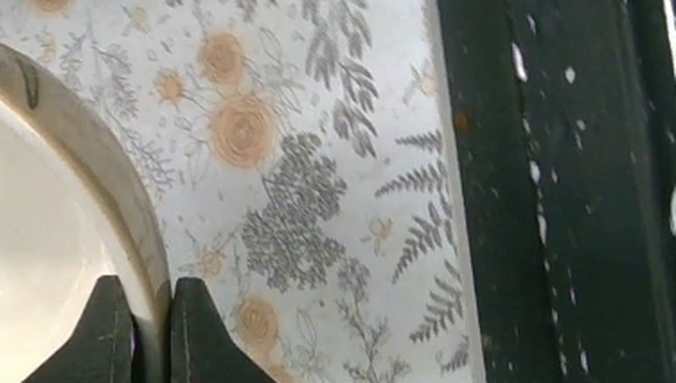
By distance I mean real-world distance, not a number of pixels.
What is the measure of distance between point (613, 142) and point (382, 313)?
0.13 meters

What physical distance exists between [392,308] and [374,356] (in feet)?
0.09

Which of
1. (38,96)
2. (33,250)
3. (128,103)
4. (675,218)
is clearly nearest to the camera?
(38,96)

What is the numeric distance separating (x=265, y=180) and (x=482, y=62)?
0.12 metres

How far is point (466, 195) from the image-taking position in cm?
37.7

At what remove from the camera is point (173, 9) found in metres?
0.43

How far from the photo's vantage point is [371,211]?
1.296 ft

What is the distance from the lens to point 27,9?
0.48 m

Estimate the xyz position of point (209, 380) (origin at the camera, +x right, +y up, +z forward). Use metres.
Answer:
(-0.015, -0.022, 0.090)

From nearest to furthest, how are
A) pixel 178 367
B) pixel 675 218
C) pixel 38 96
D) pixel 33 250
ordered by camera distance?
pixel 178 367 < pixel 38 96 < pixel 33 250 < pixel 675 218

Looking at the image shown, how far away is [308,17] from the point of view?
39.9cm

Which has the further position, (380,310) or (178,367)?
(380,310)

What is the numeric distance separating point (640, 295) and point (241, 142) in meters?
0.20

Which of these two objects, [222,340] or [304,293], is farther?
[304,293]

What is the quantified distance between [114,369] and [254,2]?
0.34m

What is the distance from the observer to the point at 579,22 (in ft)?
1.14

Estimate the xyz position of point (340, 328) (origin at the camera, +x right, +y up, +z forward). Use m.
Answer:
(-0.001, -0.070, 0.407)

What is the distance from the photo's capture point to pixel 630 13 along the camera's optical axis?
0.34 m

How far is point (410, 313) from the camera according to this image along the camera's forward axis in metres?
0.39

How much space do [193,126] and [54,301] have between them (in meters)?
0.27

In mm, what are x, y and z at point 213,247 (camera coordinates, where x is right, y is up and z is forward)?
(-72, -32, 435)

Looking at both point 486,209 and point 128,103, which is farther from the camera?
point 128,103

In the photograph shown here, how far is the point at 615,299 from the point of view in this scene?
1.158 feet
